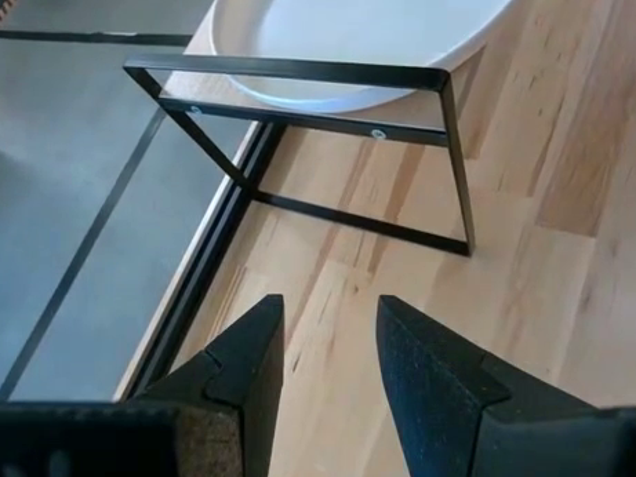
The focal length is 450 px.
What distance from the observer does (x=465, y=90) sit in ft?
1.273

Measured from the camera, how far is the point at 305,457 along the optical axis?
0.314m

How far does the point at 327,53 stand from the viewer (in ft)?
0.818

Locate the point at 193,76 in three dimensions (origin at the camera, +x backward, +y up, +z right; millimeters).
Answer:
(-287, 106, -81)

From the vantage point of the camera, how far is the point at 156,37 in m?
2.097

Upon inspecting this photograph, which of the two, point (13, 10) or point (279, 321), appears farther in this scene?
point (13, 10)

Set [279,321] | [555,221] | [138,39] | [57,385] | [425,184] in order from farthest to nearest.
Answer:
[138,39] → [57,385] → [425,184] → [555,221] → [279,321]

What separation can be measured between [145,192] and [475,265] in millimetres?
1597

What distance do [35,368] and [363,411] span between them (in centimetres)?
165.8

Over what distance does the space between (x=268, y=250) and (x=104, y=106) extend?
1.999m

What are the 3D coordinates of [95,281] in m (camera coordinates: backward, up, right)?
(-1.609, -0.161, -0.823)

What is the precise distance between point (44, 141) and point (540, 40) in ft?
7.599

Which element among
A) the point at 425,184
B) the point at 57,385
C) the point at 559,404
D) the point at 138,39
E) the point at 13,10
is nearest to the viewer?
the point at 559,404

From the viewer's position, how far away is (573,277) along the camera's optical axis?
0.986 feet

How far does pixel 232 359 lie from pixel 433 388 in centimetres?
3.3

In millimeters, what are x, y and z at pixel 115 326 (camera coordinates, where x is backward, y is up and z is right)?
(-1498, -301, -698)

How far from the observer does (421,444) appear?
0.263ft

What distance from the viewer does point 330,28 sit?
0.258 meters

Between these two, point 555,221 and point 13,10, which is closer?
point 555,221

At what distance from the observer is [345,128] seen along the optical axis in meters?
0.237

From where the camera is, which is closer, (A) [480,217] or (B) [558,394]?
(B) [558,394]

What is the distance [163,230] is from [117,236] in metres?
0.215

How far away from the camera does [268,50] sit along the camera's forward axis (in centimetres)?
27.0
